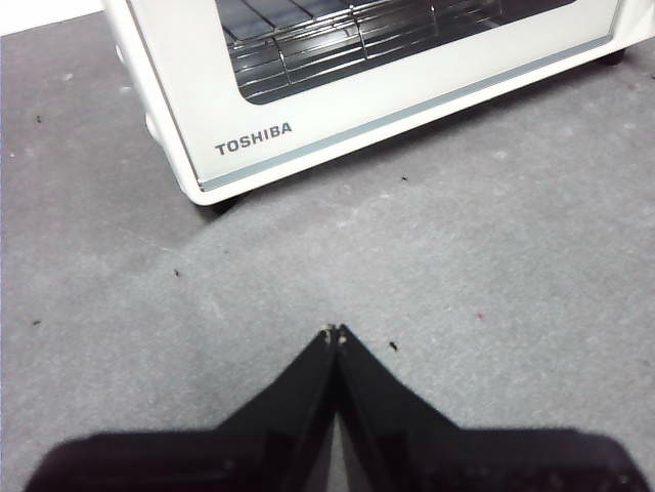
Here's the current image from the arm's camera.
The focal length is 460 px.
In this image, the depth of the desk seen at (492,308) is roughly 21.1 cm.
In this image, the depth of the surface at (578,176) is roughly 26.9 cm.
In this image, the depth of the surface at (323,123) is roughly 25.2 cm.
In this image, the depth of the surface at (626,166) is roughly 27.0 cm.
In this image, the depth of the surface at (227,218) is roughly 27.5 cm.
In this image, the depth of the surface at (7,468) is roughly 18.2 cm.
